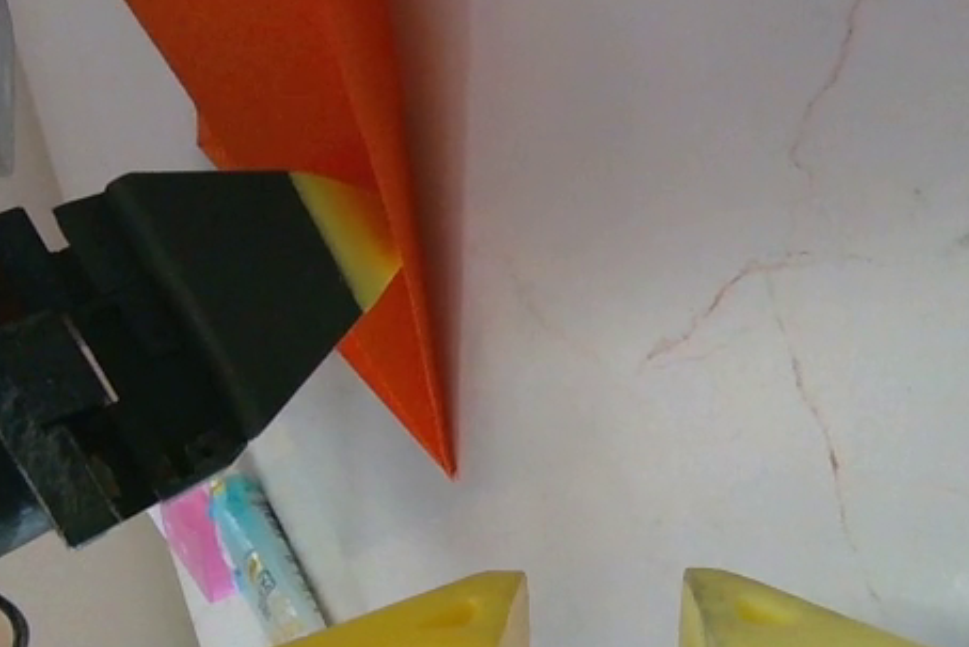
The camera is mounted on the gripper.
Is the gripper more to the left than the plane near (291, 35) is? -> no
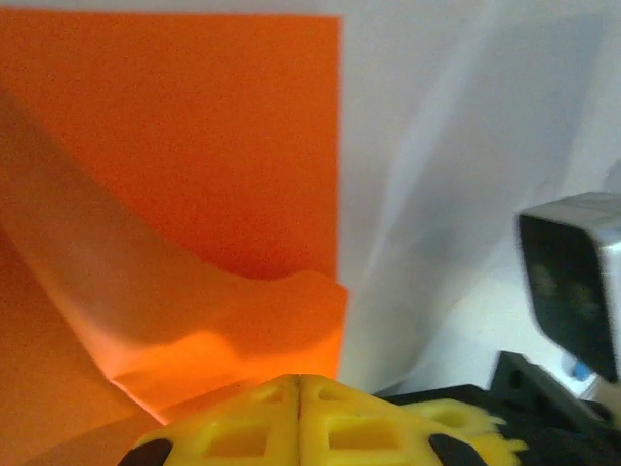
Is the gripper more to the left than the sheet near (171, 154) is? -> no
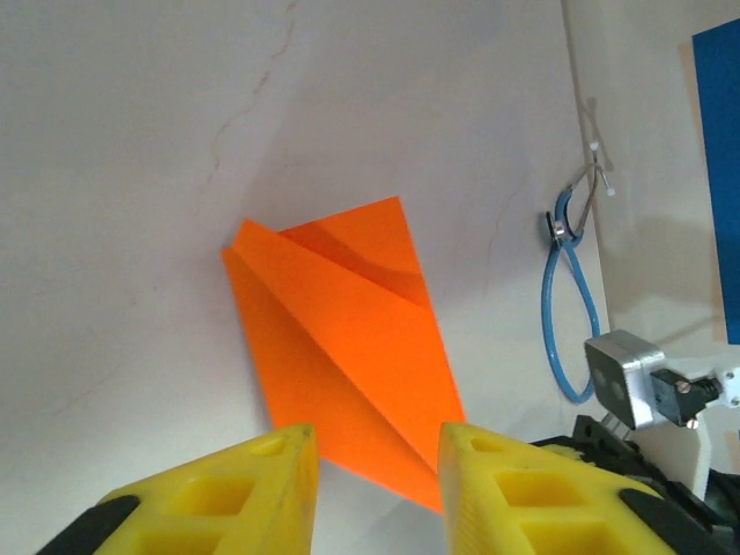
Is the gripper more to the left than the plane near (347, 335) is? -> no
